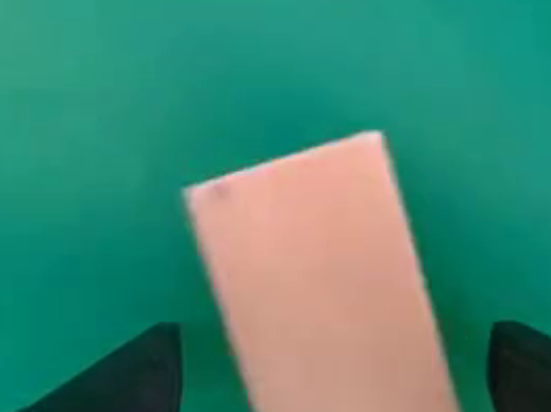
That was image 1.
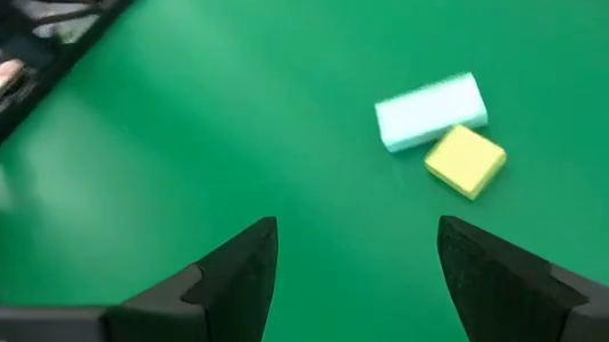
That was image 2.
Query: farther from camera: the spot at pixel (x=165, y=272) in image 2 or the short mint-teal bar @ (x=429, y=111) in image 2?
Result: The spot at pixel (x=165, y=272) in image 2
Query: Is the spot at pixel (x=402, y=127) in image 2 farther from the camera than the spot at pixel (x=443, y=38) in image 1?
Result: Yes
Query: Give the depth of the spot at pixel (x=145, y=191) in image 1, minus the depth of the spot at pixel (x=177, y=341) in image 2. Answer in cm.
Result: 6.8cm
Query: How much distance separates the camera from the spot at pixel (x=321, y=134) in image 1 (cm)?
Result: 11.7cm
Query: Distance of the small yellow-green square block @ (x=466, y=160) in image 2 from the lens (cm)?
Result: 19.7cm
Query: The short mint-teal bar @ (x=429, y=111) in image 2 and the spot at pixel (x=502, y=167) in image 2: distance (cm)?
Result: 5.1cm
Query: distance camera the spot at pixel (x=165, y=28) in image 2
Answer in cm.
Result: 40.5cm
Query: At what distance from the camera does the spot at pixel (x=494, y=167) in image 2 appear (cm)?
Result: 19.4cm
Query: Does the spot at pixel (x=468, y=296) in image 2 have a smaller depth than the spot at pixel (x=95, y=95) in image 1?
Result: Yes
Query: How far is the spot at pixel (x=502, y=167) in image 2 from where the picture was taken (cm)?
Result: 20.1cm
